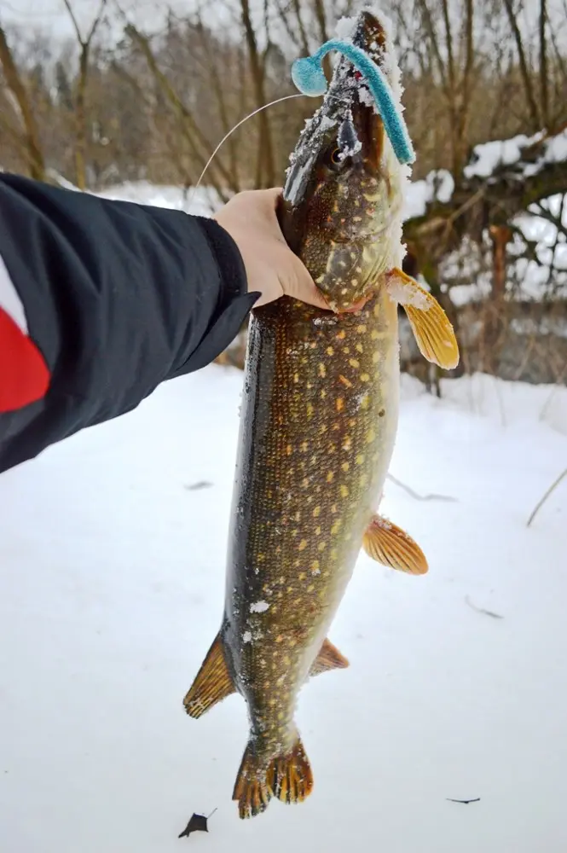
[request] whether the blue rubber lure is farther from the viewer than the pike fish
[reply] Nope.
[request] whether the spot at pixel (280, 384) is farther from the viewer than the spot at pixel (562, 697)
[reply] Nope.
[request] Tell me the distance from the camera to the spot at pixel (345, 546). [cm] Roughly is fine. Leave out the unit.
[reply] 50
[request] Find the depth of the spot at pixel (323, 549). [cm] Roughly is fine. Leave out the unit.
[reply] 49
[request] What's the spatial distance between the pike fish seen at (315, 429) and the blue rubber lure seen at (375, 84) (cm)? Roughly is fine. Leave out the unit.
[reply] 21
